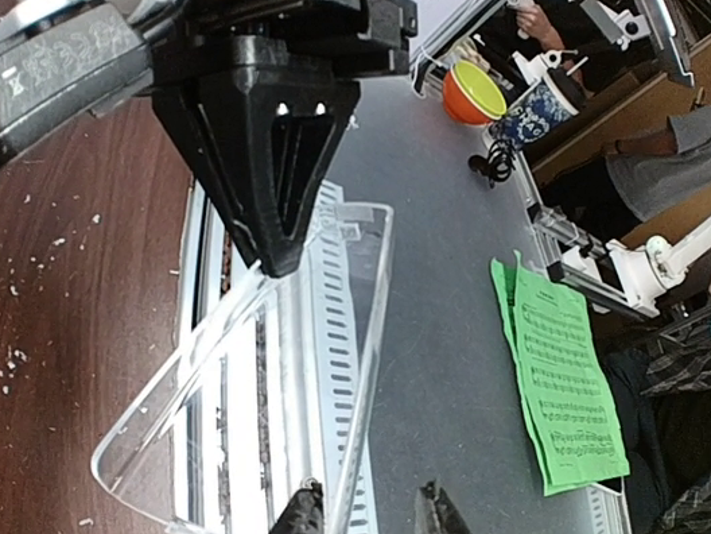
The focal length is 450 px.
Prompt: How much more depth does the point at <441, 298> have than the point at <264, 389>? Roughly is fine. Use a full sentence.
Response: Relative to the camera, the point at <441, 298> is deeper than the point at <264, 389> by 16 centimetres.

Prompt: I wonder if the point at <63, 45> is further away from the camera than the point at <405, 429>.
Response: nope

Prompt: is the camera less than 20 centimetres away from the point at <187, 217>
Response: nope

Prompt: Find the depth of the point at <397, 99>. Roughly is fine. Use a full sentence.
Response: The point at <397, 99> appears at a camera distance of 61 centimetres.

